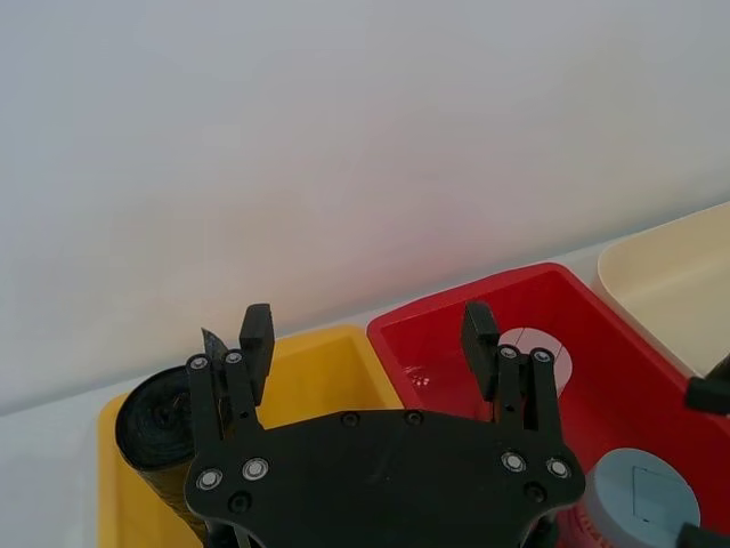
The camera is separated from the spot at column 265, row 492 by 0.092 m.
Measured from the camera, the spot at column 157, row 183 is 0.303 m away.
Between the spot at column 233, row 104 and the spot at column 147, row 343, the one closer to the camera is the spot at column 233, row 104.
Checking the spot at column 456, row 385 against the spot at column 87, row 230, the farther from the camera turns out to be the spot at column 456, row 385.
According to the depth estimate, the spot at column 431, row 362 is 0.387 m from the camera.
